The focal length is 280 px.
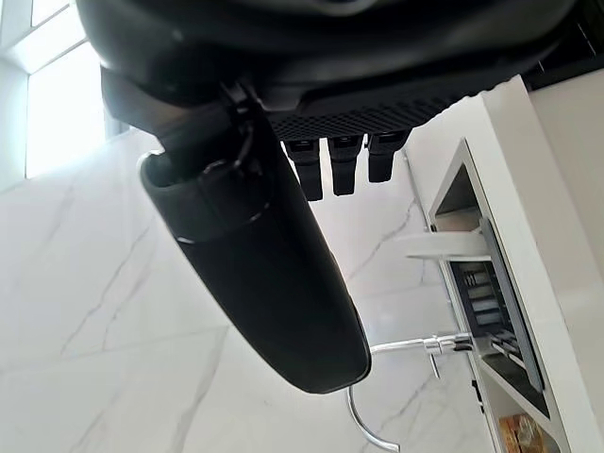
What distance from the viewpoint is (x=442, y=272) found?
765mm

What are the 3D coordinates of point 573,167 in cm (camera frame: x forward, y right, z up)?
(29.2, 28.2, 7.1)

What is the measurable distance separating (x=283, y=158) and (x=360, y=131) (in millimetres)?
33

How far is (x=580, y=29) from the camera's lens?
298 millimetres

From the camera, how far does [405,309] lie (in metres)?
0.78

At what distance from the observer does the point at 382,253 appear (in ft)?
2.71

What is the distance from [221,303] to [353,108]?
0.179 feet

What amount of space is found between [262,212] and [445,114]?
466mm

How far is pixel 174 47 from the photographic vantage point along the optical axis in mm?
44

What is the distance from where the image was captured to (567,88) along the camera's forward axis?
302 millimetres

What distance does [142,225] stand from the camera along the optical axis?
1.12 m

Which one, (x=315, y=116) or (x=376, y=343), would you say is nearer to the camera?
(x=315, y=116)

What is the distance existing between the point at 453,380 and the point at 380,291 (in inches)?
10.96

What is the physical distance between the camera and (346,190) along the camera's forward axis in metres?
0.19

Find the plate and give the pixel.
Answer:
(444,244)

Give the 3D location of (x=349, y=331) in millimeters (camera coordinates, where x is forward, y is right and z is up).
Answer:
(75, 13, -25)

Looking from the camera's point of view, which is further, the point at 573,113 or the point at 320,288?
the point at 573,113
